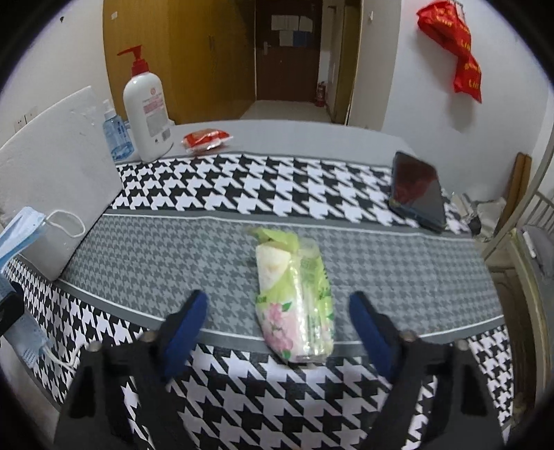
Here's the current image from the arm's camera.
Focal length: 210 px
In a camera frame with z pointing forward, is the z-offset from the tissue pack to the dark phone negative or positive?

positive

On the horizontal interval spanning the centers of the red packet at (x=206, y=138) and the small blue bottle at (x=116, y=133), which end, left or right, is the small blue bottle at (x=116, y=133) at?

left

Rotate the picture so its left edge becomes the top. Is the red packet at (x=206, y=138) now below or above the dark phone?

above

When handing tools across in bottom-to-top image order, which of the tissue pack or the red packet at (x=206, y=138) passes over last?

the red packet

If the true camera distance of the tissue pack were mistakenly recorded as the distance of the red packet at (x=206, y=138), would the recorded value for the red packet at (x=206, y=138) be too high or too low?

too low

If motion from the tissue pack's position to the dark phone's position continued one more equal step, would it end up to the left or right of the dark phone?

right

